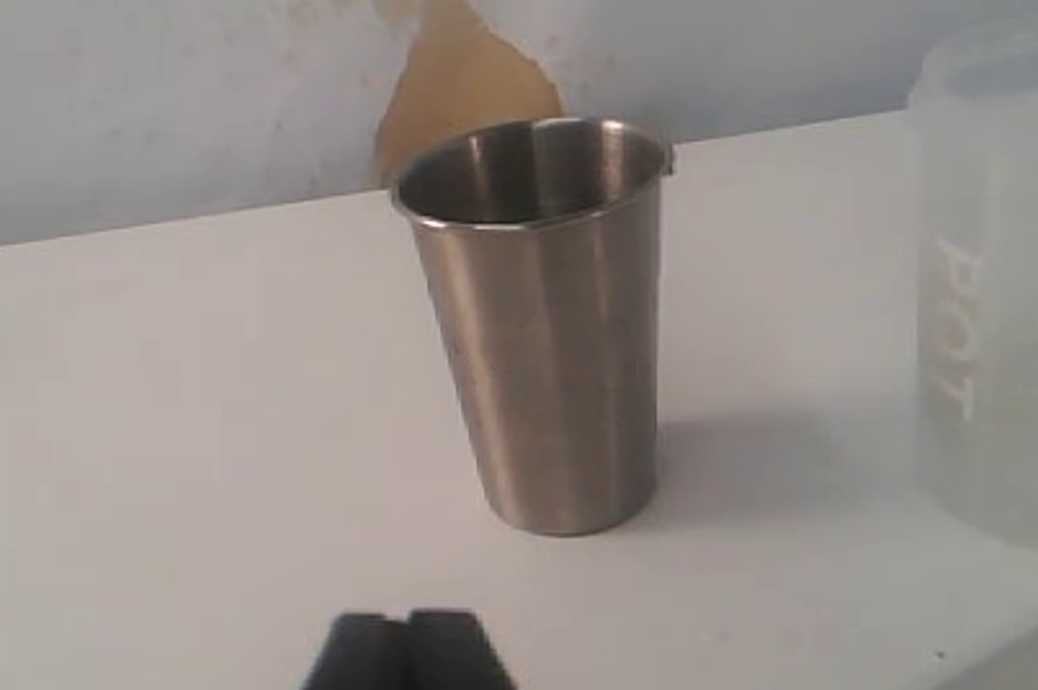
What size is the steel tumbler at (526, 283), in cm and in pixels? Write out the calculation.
Real span ≈ 14.1 cm
Endpoints: (514, 526), (534, 122)
Span in the image = sqrt((534 - 514)^2 + (526 - 122)^2) = 404 px
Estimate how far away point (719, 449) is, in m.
0.473
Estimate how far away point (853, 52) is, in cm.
74.7
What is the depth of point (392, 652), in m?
0.104
